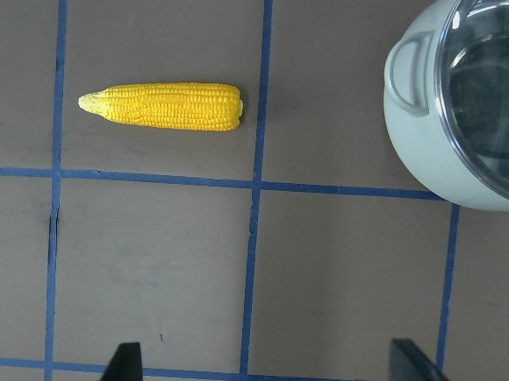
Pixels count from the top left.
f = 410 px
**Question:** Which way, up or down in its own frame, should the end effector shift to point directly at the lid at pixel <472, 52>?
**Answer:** In gripper coordinates, pointing straight at the lid at pixel <472, 52> requires the gripper to move up.

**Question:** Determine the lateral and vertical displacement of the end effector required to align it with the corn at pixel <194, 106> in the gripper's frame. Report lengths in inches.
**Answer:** Move the gripper 2.0 in to the left and 5.2 in up.

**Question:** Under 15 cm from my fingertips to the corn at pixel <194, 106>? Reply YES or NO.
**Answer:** NO

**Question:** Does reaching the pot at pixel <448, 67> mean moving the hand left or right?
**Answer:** Right, judging by the image.

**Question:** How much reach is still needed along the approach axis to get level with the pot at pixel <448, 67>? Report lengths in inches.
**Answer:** Roughly 7.8 in ahead of the tips.

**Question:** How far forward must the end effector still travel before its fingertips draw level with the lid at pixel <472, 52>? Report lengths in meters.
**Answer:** Close to 0.291 m.

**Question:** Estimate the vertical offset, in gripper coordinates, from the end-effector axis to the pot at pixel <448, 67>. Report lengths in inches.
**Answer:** The up/down move of the end effector in its own frame that lines it up with the pot at pixel <448, 67> is 6.1 in up.

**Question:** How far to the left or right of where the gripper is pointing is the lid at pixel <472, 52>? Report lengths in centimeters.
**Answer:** Just about 24.6 cm to the right.

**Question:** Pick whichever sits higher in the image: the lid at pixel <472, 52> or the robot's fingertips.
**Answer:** The lid at pixel <472, 52> is higher in the image.

